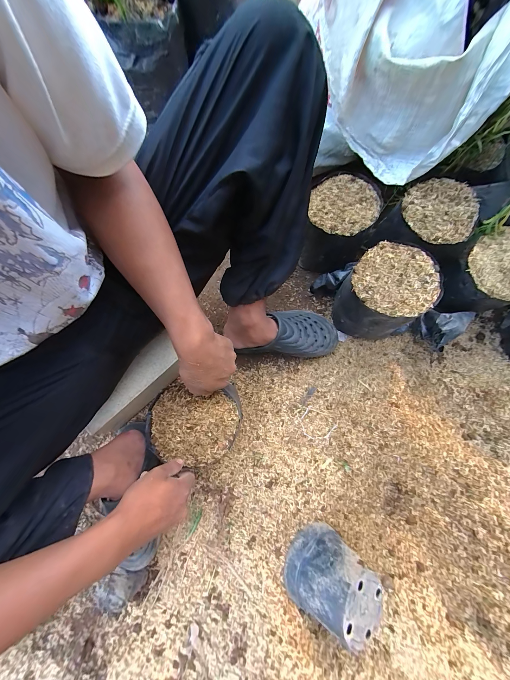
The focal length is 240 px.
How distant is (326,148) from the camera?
63.4cm

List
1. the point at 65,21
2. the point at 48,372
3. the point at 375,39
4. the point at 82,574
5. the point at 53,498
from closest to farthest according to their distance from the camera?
the point at 65,21, the point at 82,574, the point at 48,372, the point at 53,498, the point at 375,39

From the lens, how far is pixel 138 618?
49.6cm

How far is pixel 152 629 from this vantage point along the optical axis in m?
0.49

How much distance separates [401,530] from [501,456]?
27.1 cm

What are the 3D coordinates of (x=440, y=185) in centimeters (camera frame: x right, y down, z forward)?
(40.9, -34.0, 52.6)

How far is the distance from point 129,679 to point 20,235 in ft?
2.66

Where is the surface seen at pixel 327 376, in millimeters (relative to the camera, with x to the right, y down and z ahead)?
(174, 87, 573)

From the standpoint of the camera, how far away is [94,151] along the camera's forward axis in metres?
0.20

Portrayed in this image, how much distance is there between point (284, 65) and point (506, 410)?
0.74m

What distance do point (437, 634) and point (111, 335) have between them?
0.84 meters

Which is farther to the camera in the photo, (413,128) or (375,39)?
(413,128)

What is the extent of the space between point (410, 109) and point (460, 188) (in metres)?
0.20

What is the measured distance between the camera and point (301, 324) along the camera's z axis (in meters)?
0.56

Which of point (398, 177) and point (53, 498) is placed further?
point (398, 177)

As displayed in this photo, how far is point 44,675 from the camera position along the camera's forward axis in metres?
0.48

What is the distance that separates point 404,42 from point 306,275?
0.44 meters

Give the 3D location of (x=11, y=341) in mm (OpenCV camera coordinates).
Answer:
(-242, 2, 237)

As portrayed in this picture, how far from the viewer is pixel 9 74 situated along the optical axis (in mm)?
137

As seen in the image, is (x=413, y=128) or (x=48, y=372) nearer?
(x=48, y=372)

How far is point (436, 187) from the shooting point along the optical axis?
1.714ft

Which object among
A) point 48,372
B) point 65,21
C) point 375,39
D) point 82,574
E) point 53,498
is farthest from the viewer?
point 375,39

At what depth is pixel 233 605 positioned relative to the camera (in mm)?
431
